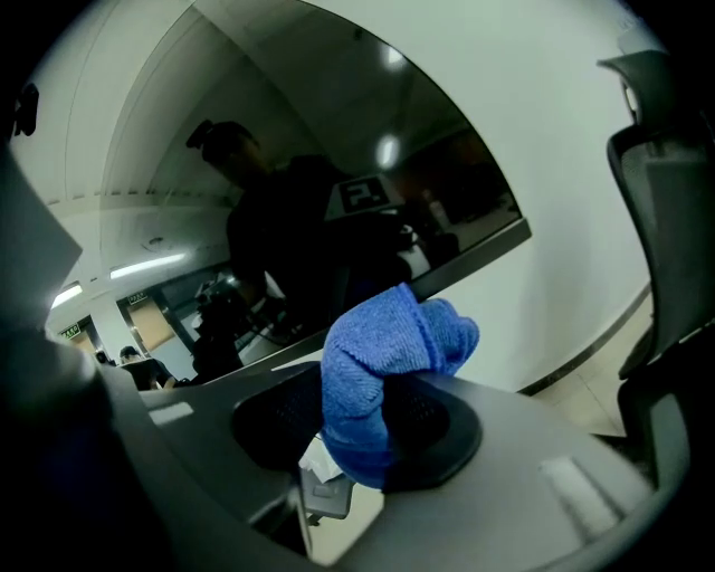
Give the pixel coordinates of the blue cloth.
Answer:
(385, 363)

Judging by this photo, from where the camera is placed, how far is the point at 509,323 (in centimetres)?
44.6

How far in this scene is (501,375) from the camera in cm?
48.9
